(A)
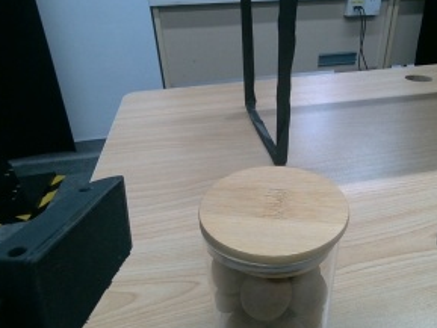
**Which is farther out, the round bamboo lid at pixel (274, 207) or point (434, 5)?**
Point (434, 5)

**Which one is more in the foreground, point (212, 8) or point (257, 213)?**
Point (257, 213)

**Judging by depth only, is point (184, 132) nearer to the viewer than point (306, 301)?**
No

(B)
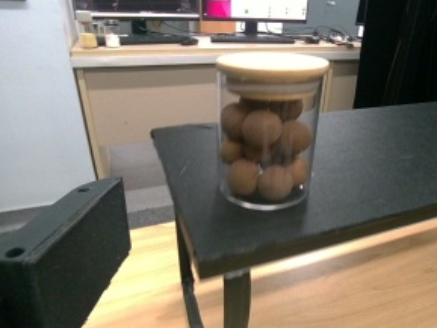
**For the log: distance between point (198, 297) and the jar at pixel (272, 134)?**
11.0 inches

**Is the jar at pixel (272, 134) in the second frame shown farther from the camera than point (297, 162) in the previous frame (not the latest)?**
No

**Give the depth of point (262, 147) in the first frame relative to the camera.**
16.2 inches

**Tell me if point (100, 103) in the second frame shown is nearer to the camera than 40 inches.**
No

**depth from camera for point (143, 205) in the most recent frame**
64.9 inches

